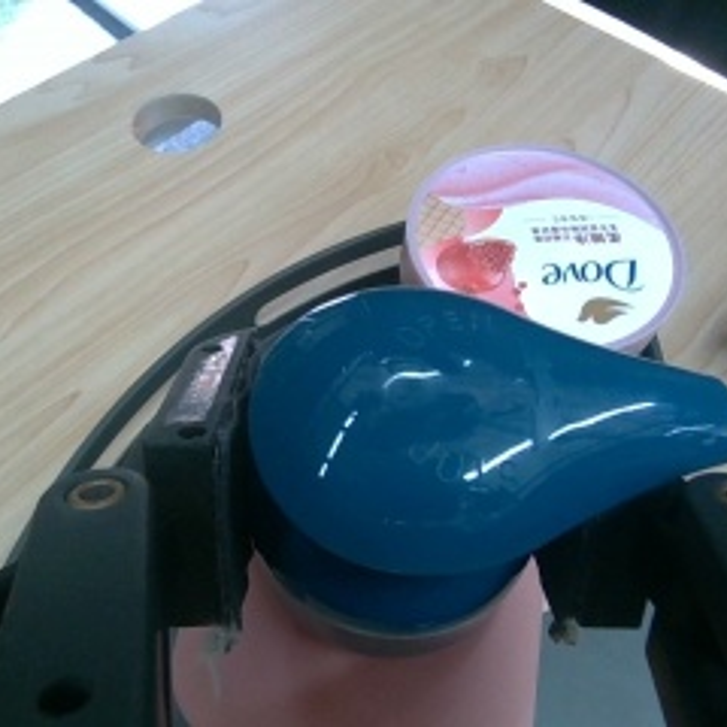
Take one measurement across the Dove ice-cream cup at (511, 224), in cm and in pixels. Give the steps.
Physical size ≈ 9.5 cm
Edges: (418, 192), (681, 283)
Apparent size = √((681 − 418)² + (283 − 192)²) = 278 px
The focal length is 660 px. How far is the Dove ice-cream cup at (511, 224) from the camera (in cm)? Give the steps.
Depth = focal length × physical size / apparent size = 660 × 9.5 / 278 = 22.6 cm
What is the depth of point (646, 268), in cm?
22.2
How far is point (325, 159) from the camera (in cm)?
35.3
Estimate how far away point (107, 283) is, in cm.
30.7
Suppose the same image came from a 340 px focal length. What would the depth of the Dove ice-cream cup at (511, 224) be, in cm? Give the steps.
Depth = focal length × physical size / apparent size = 340 × 9.5 / 278 = 11.6 cm
